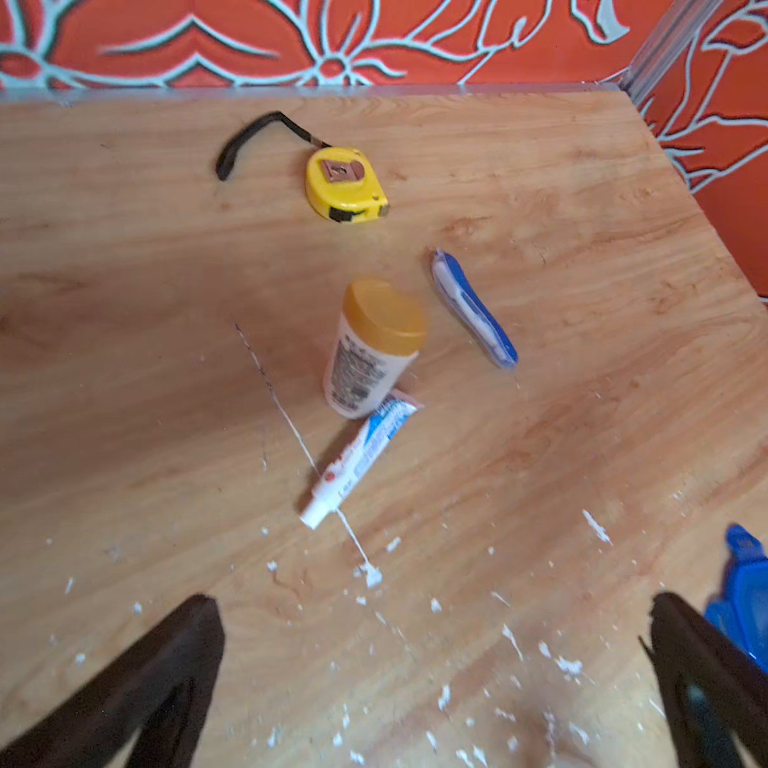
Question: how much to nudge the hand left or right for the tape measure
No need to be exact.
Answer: left by 3 inches

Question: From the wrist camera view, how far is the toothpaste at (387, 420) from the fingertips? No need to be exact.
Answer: 8 inches

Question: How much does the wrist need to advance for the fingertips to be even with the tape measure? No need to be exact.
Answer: 11 inches

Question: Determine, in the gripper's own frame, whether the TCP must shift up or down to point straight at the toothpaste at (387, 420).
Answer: down

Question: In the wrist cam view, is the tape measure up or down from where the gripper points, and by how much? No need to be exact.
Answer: up by 2 inches

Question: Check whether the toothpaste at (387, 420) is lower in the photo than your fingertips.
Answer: no

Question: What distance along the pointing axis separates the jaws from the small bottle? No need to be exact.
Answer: 5 inches

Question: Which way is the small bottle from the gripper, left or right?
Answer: left

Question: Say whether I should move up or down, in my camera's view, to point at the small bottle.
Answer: up

